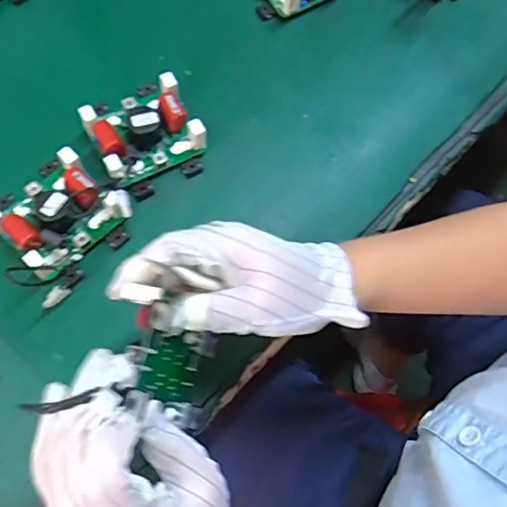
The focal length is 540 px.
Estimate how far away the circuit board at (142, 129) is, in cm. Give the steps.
Edge pixels: (103, 165), (203, 123)
Actual size ≈ 9.4 cm
Apparent size = √((203 − 103)² + (165 − 123)²) = 108 px
Depth = focal length × actual size ÷ apparent size = 540 × 9.4 ÷ 108 = 47.0 cm
